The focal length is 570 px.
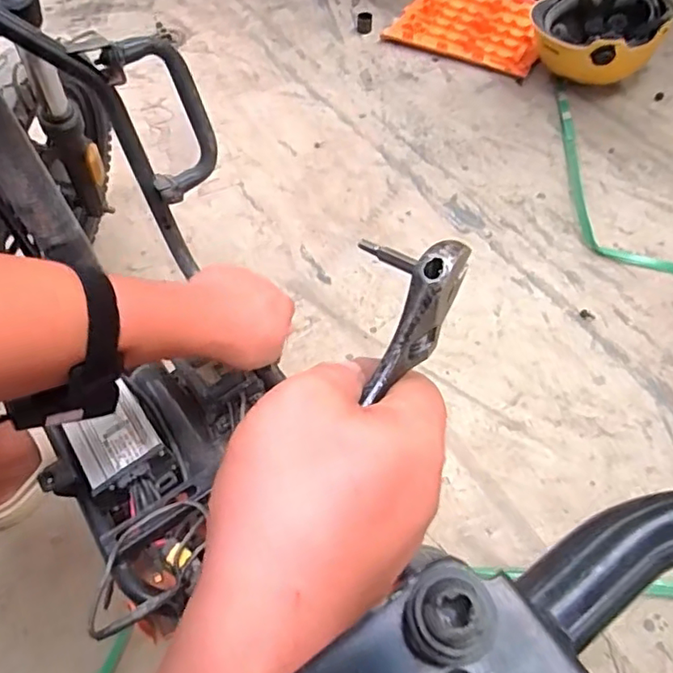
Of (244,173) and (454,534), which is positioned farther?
(244,173)

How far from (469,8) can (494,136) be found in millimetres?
395

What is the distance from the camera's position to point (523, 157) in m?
1.091

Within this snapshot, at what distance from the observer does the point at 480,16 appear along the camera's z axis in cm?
129.1

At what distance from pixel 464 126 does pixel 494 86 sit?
141 millimetres

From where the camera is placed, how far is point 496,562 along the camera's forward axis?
739 mm

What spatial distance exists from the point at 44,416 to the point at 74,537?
0.429 metres

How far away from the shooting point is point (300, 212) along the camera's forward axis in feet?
3.344

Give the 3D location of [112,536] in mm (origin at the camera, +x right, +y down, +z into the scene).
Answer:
(-184, 164, 471)

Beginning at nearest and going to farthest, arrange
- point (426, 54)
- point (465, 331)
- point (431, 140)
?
point (465, 331)
point (431, 140)
point (426, 54)

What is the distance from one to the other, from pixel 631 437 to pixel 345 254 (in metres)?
0.505

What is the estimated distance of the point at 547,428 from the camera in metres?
0.803

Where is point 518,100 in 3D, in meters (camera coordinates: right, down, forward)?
(0.372, -0.483, 1.175)

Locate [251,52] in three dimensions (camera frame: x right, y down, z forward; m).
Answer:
(-0.188, -0.632, 1.264)

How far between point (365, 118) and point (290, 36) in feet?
1.076

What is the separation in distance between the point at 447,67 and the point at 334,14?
1.061ft

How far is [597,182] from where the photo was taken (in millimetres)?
1054

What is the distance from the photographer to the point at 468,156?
1106 millimetres

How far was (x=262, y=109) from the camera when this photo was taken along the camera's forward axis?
1.165m

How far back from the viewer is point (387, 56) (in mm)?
1265

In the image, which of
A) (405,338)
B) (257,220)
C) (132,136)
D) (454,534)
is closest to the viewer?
(405,338)

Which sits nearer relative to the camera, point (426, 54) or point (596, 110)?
point (596, 110)

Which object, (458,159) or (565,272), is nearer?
(565,272)
